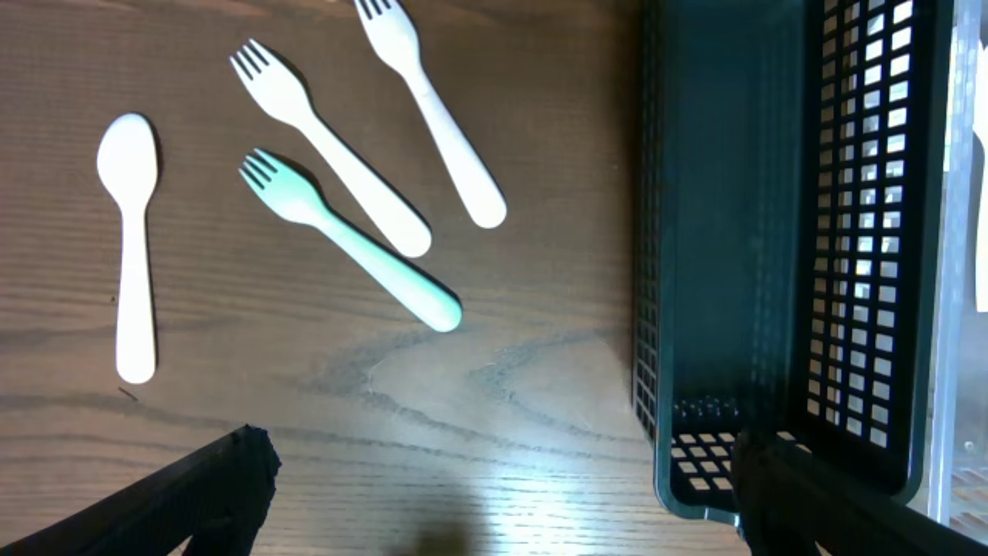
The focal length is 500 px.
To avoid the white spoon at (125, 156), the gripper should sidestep right.
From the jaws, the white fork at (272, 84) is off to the left as seen in the photo.
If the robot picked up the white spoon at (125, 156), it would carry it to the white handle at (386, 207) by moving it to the right in the frame.
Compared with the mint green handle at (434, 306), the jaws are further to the right in the image.
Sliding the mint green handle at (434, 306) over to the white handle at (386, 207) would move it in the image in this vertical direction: up.
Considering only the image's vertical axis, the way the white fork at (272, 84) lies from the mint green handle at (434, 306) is up.
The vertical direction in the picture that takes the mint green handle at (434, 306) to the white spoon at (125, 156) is up.
